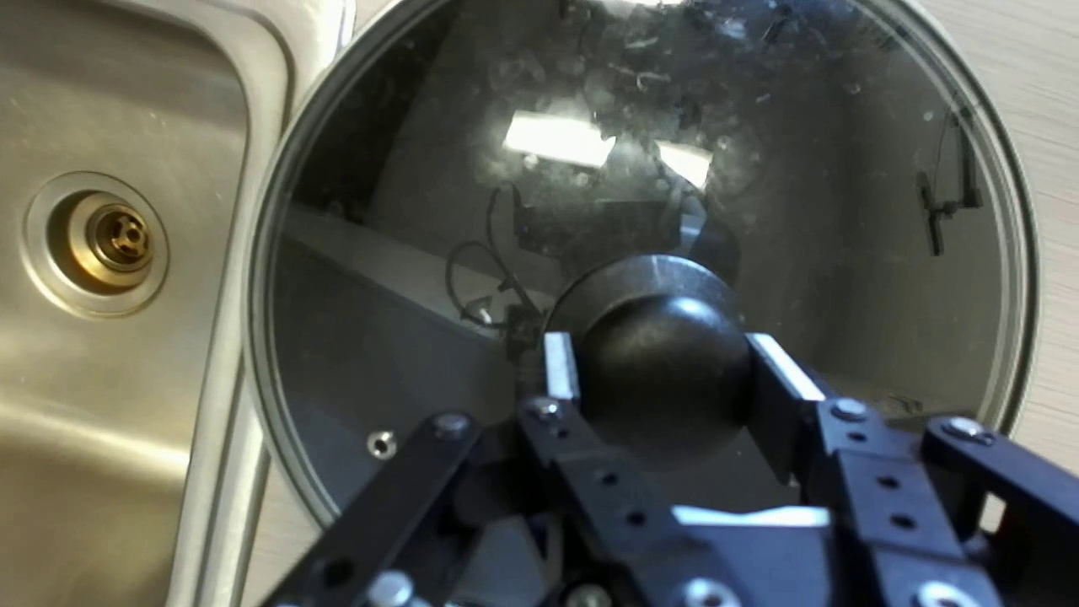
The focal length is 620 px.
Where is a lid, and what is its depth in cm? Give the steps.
Location: (534, 140)
Endpoints: (251, 277), (1018, 168)
Size in pixels = sqrt((1018 - 251)^2 + (277 - 168)^2) = 775 px
Physical size: about 24.2 cm
Distance = focal length * physical size / size in pixels = 620 * 24.2 / 775 = 19.4 cm
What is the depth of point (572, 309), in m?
0.166
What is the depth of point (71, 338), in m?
0.510
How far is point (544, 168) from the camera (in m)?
0.192
